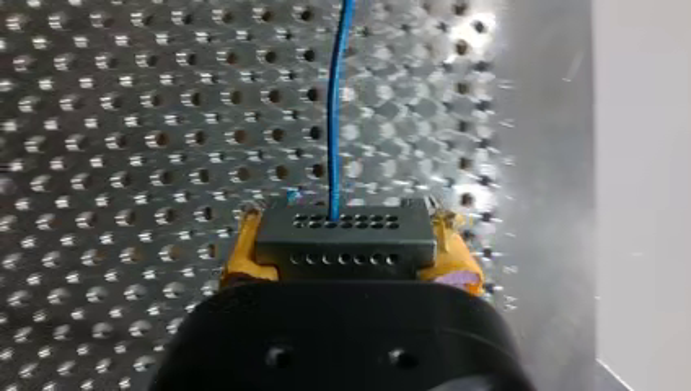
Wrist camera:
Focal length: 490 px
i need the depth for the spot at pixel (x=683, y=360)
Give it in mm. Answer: Along the camera's viewing axis, the spot at pixel (x=683, y=360) is 302 mm out.
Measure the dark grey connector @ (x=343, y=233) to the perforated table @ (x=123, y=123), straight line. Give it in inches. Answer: The distance separating the dark grey connector @ (x=343, y=233) and the perforated table @ (x=123, y=123) is roughly 7.1 in.
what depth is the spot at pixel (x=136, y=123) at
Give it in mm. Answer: From the lens, the spot at pixel (x=136, y=123) is about 252 mm away.
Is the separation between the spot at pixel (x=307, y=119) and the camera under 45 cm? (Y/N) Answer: Y
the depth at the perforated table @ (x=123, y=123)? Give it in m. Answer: Along the camera's viewing axis, the perforated table @ (x=123, y=123) is 0.251 m out.
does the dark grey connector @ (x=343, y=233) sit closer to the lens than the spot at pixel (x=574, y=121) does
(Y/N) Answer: Y
